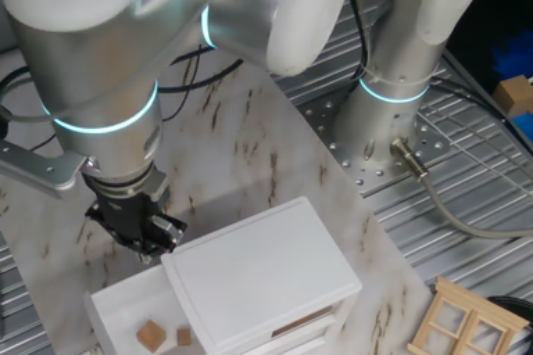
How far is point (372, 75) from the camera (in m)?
1.057
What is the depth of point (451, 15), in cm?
92.5
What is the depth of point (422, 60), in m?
0.999
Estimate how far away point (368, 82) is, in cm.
107.6
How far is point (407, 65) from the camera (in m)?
1.007
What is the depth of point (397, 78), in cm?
103.3
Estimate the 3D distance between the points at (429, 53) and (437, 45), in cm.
1.7
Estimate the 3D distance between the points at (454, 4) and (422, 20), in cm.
4.6
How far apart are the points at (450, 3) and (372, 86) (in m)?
0.208
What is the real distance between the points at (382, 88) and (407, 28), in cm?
12.9
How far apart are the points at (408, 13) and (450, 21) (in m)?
0.067
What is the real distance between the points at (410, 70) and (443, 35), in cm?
7.2
